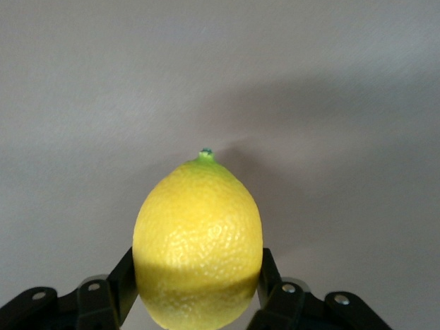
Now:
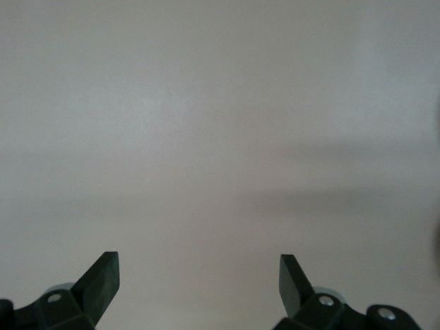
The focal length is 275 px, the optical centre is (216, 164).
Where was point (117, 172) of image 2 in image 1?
[15, 230]
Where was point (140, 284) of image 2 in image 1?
out of view
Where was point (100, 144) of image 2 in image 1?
out of view
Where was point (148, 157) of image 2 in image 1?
[71, 184]
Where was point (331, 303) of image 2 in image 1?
on the gripper
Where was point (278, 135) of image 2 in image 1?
[379, 68]
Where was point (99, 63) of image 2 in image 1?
out of view
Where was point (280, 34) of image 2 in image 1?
out of view
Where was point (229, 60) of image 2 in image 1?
out of view
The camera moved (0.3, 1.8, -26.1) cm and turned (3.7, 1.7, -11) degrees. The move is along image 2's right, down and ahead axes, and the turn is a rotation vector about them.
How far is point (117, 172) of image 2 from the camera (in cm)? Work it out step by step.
In image 1: (15, 230)
Lens distortion: small
Without the rotation = (15, 230) rotated by (-3.7, -1.7, 11) degrees = (-12, 209)
Disparity in x = -12 − 117 = -129 px
Pixels from centre = -12 − 216 = -228 px
Depth = (focal length × move right − pixels from centre × move ahead) / disparity = (275 × 0.3 − (-228) × (-26.1)) / (-129) = (82.5 − 5950.8) / (-129) = -5868.3 / (-129) = 45.5 cm
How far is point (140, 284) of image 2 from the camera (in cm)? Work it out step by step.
In image 1: out of view, so can't triangulate
Depth by eye ≈ 47.5 cm
